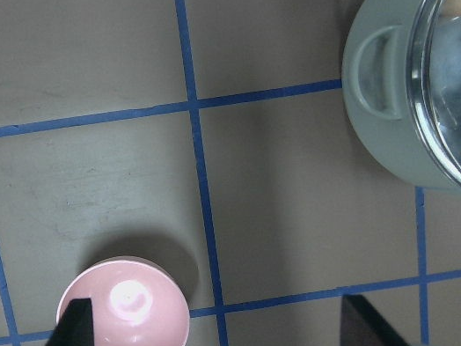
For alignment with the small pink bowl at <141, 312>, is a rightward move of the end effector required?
No

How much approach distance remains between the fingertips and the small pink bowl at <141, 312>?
The small pink bowl at <141, 312> is 11.3 in ahead.

